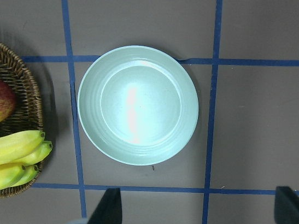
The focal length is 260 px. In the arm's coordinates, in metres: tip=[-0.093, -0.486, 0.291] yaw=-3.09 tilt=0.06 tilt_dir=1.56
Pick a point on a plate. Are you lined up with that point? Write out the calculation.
Plate: pixel (138, 105)
Where the gripper would land: (190, 110)
Error right in the picture ≈ -0.088 m
Error up in the picture ≈ 0.008 m
Picture right, in the arm's axes = (cos(yaw), sin(yaw)) = (cos(-3.09), sin(-3.09)) = (-0.999, -0.052)
Picture up, in the arm's axes = (-sin(yaw), cos(yaw)) = (0.052, -0.999)
Move = error right × picture right + error up × picture up = -0.088 × (-0.999, -0.052) + 0.008 × (0.052, -0.999) = (0.088, -0.003) m
New position = tip + move = (-0.093, -0.486) + (0.088, -0.003) = (-0.005, -0.489) m
Distance to move = √(0.088² + (-0.003)²) = 0.088 m
Lined up (within 0.02 m)? 0.088 ≥ 0.02, so no
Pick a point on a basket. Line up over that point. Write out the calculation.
Basket: pixel (29, 93)
Where the gripper would land: (190, 110)
Error right in the picture ≈ -0.268 m
Error up in the picture ≈ 0.033 m
Picture right, in the arm's axes = (cos(yaw), sin(yaw)) = (cos(-3.09), sin(-3.09)) = (-0.999, -0.052)
Picture up, in the arm's axes = (-sin(yaw), cos(yaw)) = (0.052, -0.999)
Move = error right × picture right + error up × picture up = -0.268 × (-0.999, -0.052) + 0.033 × (0.052, -0.999) = (0.269, -0.019) m
New position = tip + move = (-0.093, -0.486) + (0.269, -0.019) = (0.176, -0.505) m
Distance to move = √(0.269² + (-0.019)²) = 0.270 m
Lined up before moving (within 0.02 m)? 0.270 ≥ 0.02, so no
